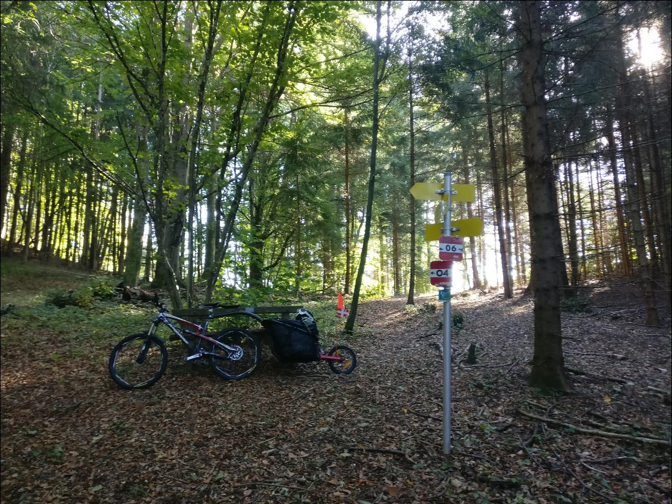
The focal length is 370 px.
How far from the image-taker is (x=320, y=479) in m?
3.32

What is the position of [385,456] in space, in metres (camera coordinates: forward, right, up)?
(3.62, 0.48, -2.01)

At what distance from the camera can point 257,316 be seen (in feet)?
19.4

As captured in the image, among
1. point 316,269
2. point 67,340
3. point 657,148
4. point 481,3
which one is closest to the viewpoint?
point 657,148

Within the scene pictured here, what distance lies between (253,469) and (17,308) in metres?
9.46

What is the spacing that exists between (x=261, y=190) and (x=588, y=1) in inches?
446

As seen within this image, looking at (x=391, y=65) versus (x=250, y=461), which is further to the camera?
(x=391, y=65)

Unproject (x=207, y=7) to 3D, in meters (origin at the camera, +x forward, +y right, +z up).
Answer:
(6.47, -2.26, 4.31)

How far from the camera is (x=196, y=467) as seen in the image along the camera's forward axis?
357 centimetres

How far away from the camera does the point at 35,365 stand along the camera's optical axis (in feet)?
19.9

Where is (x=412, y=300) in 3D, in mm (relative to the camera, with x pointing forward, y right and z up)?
(14711, 3063, -1931)

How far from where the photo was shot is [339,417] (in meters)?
4.50

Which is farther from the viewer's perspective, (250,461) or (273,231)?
(273,231)

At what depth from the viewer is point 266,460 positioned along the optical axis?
143 inches

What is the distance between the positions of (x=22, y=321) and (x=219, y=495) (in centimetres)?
802

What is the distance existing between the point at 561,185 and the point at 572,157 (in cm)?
532

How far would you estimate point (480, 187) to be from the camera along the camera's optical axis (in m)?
19.8

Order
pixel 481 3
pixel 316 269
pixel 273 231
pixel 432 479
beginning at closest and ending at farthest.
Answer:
pixel 432 479 → pixel 481 3 → pixel 273 231 → pixel 316 269

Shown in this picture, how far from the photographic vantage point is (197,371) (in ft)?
19.2

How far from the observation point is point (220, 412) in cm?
464

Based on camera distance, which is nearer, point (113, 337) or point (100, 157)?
point (100, 157)

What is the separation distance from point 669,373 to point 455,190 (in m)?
2.99

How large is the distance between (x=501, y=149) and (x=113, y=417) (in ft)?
48.1
